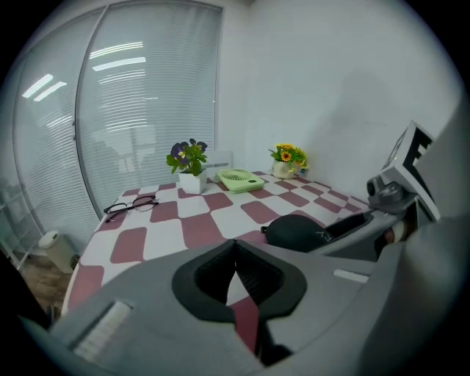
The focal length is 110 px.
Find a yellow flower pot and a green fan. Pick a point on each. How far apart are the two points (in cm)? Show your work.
Yellow flower pot: at (288, 158), depth ≈ 38.1 cm
Green fan: at (239, 181), depth ≈ 35.0 cm
Offset across the image ≈ 20.5 cm
Depth offset = 38.1 − 35.0 = 3.1 cm
Total distance = √(offset across the image² + depth offset²) = √(20.5² + 3.1²) = 20.7 cm
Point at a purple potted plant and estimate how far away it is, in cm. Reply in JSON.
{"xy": [190, 159], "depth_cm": 27.0}
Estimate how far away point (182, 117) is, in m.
0.656
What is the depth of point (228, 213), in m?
0.239
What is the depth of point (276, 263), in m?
0.063
